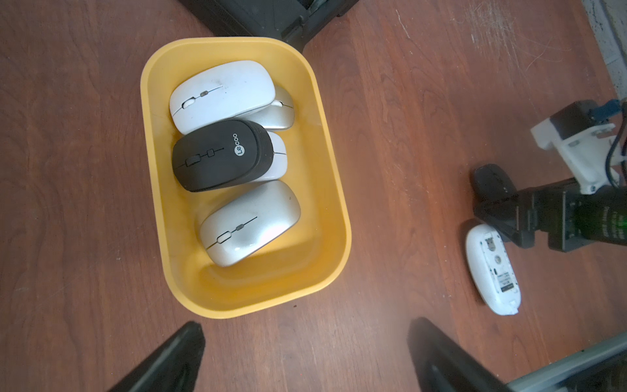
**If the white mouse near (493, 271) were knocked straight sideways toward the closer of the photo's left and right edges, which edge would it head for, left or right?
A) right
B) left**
A

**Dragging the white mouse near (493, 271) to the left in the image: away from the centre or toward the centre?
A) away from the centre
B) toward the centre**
B

